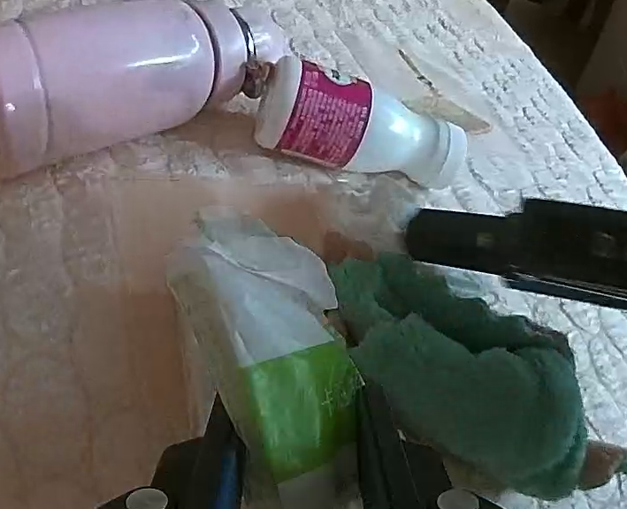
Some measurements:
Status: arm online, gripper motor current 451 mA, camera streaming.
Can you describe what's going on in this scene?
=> A gripper's dark jaws reach in from the bottom edge around a green-and-white plastic packet on a pale, textured surface. A fuzzy green cloth item lies to the right, with a black object above it. A pink cylindrical bottle and a small white bottle with a magenta label lie on their sides at the top.
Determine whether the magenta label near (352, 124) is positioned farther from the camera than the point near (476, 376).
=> yes
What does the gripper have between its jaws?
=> A green-and-white plastic packet
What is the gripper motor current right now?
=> 451 mA
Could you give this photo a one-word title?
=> Tabletop
